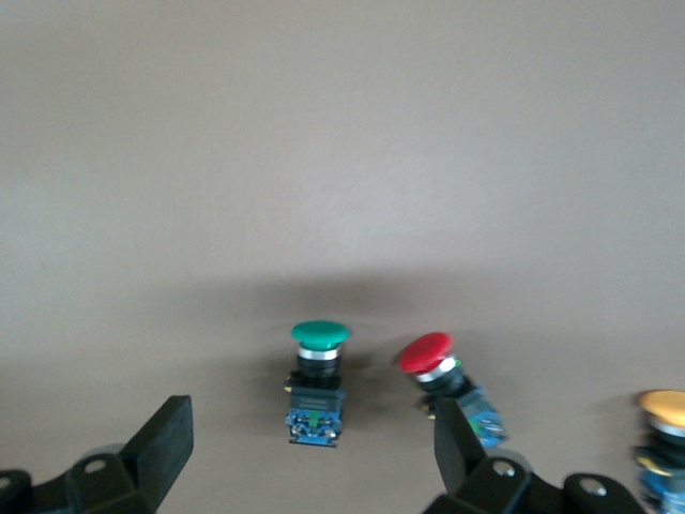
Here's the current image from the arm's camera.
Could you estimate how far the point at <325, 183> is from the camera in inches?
11.6 in

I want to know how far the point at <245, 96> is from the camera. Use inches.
11.7 in

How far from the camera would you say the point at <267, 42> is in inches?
11.6 in

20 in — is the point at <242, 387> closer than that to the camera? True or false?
true

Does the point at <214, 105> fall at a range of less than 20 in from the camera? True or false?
true

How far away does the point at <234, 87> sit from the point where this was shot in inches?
11.7 in

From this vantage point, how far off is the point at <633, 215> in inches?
11.2 in

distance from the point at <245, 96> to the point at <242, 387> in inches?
8.3 in

